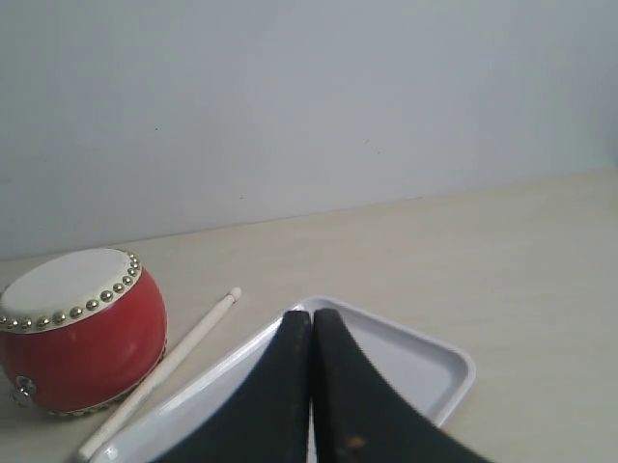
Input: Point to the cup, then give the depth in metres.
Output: I'd need a view that shows the cup, and this one doesn't.
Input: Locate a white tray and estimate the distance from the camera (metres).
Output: (425, 362), 0.402 meters
